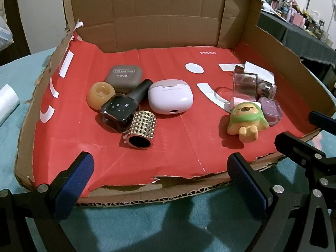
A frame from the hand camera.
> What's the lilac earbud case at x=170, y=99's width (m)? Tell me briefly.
Side to side, the width of the lilac earbud case at x=170, y=99 is about 0.051 m.
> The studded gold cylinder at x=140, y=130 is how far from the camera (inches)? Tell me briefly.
The depth of the studded gold cylinder at x=140, y=130 is 5.8 in.
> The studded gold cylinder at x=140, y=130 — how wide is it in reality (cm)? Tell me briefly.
For the studded gold cylinder at x=140, y=130, the width is 2.4 cm.
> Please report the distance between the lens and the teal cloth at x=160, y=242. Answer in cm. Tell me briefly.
The z-distance from the camera to the teal cloth at x=160, y=242 is 9.9 cm.
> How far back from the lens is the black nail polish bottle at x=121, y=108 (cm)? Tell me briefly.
Along the camera's viewing axis, the black nail polish bottle at x=121, y=108 is 16.7 cm out.
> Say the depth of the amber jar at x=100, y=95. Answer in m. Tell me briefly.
The amber jar at x=100, y=95 sits 0.178 m from the camera.
